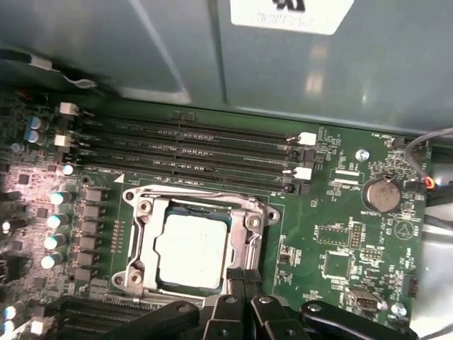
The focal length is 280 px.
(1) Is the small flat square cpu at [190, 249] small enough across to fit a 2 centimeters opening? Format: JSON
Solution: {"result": false}
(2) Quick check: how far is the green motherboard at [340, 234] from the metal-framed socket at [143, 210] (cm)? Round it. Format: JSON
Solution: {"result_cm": 13}
